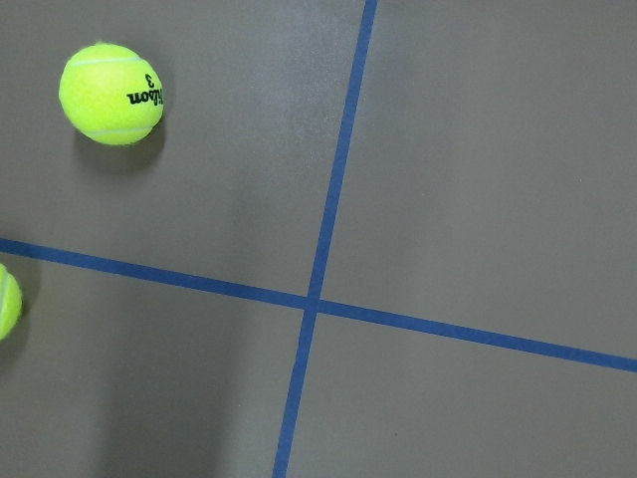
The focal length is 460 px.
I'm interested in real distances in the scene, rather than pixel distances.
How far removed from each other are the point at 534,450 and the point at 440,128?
0.876ft

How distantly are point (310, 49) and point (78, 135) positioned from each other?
0.650 feet

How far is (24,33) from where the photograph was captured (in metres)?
0.36

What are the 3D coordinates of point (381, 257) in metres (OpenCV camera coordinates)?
(0.050, 0.016, 0.366)

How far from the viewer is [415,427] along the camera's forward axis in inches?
13.88

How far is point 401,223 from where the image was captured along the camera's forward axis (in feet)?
1.22

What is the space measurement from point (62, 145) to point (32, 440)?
0.721ft

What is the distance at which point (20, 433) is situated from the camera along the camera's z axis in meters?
0.33

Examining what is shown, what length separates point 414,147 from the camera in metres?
0.38

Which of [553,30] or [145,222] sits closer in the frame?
[145,222]

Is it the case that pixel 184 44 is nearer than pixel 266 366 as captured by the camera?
No

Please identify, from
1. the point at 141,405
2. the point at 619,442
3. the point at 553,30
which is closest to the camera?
the point at 141,405

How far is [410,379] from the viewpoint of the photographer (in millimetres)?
357

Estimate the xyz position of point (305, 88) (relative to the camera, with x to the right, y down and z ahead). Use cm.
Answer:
(-1.1, -12.3, 37.8)

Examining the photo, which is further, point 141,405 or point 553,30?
point 553,30

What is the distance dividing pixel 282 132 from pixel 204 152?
0.06 metres

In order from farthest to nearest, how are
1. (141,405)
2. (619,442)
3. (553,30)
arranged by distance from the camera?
(553,30), (619,442), (141,405)

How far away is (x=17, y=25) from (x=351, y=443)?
0.42m

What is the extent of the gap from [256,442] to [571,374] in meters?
0.25

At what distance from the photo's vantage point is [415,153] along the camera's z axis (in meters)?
0.38

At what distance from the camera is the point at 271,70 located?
14.85 inches

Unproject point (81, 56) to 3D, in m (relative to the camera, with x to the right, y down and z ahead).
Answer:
(-0.158, -0.121, 0.305)

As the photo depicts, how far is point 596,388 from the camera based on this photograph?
0.37 meters
